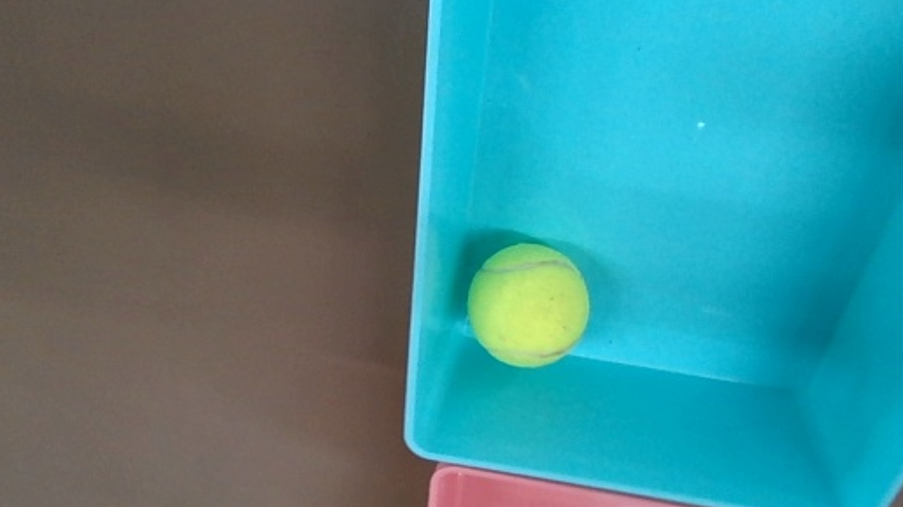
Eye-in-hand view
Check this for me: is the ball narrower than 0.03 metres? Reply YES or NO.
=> NO
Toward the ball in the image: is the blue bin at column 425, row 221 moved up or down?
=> down
